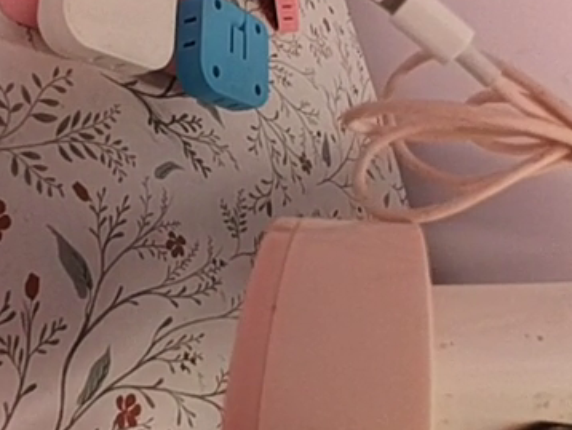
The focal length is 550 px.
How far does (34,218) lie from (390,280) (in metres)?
0.163

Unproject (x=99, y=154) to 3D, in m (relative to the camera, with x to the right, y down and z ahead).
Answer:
(-0.084, -0.027, 0.236)

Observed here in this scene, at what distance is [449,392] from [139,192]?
0.189 metres

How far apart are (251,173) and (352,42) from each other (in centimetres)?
33.9

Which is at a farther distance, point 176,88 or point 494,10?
point 494,10

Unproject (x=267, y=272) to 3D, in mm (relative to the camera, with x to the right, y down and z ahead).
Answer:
(-3, 9, 81)

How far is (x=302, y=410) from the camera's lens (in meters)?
0.066

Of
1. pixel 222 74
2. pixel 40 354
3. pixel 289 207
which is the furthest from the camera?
pixel 289 207

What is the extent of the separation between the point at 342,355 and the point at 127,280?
180 mm

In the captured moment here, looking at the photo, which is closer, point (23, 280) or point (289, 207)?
point (23, 280)

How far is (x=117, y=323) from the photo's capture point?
22.2cm

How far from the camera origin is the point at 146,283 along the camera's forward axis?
243 millimetres

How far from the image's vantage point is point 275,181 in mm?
375

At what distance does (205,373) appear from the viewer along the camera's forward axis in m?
0.263

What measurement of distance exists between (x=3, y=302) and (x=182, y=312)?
10.0 centimetres

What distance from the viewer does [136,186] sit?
0.252 metres

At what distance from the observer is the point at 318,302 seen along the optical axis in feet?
0.251

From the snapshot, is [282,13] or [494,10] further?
[494,10]

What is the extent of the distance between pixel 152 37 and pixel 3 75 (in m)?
0.064

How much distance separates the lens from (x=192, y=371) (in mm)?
255

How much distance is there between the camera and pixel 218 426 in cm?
26.0

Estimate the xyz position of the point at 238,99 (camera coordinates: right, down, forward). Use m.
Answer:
(-0.024, -0.058, 0.273)

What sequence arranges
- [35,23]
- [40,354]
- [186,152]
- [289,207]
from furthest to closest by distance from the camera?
[289,207], [186,152], [35,23], [40,354]
